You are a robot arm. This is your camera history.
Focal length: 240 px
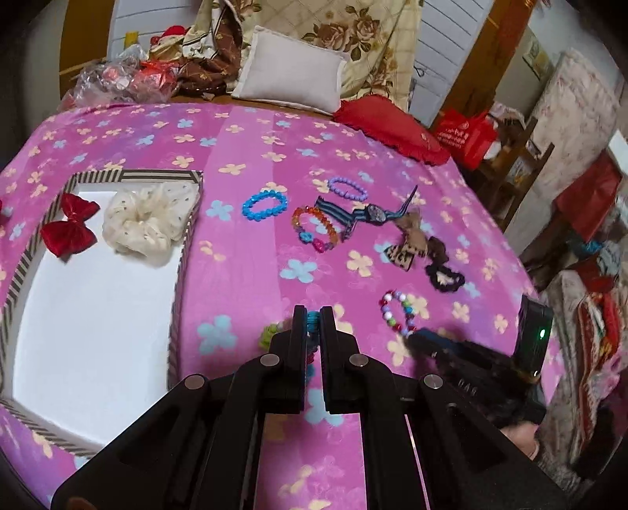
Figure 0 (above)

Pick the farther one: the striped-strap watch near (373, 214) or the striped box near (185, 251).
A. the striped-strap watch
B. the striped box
A.
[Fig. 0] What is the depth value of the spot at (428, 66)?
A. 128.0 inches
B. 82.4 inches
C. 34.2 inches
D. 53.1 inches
C.
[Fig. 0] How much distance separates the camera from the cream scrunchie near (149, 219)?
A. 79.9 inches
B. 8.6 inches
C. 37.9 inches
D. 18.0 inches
B.
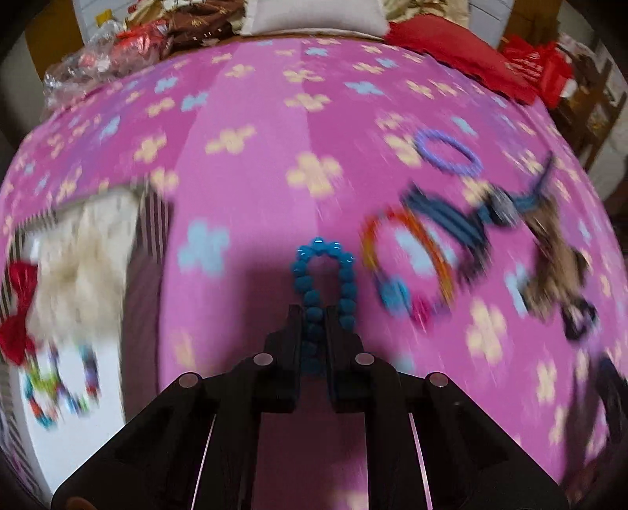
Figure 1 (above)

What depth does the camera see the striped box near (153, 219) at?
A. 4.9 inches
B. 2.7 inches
A.
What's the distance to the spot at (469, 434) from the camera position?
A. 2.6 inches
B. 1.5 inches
B.
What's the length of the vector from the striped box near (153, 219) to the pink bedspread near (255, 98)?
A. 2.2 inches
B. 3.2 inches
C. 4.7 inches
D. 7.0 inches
D.
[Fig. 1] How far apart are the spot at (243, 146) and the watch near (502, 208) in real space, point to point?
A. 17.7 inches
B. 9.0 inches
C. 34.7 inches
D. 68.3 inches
B.
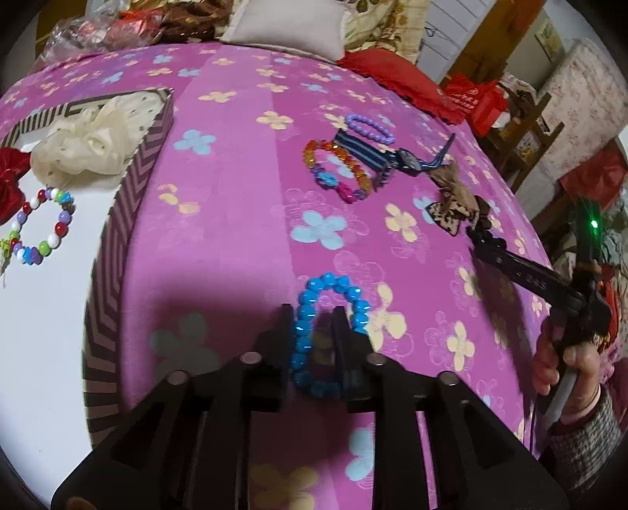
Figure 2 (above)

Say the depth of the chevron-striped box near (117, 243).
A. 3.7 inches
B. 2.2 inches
A.
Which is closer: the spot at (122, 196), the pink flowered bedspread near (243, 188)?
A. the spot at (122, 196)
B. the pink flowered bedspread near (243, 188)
A.
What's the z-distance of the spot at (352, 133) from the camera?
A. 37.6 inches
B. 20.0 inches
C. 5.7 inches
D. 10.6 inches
D.
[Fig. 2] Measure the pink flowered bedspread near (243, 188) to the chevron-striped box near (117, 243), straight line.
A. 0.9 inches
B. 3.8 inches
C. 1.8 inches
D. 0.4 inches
B.
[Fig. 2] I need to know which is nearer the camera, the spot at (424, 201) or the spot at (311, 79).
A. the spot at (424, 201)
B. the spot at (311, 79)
A.
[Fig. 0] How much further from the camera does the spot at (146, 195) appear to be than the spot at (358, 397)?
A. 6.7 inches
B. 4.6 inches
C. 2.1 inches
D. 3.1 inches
A.
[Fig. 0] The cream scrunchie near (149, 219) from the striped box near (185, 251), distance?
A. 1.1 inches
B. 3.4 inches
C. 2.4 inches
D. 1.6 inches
C.
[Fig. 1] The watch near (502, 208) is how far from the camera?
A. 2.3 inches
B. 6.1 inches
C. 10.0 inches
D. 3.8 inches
B.
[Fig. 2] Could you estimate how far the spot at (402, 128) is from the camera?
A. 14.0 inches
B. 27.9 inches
A.
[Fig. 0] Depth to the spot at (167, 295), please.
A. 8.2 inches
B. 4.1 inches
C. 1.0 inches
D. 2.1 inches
A.
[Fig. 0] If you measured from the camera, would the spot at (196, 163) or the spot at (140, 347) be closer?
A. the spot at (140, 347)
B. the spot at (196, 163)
A.
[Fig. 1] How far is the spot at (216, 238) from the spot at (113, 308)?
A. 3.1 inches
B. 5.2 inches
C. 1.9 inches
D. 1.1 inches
A.
